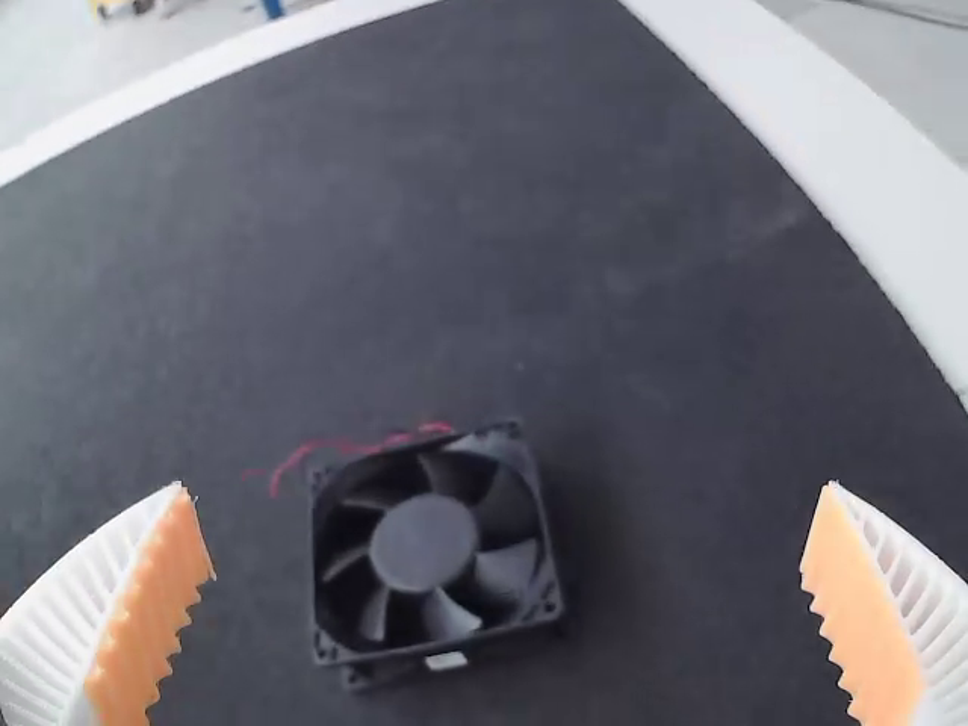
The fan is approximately 8.9 cm in width.
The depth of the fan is 30.2 cm.
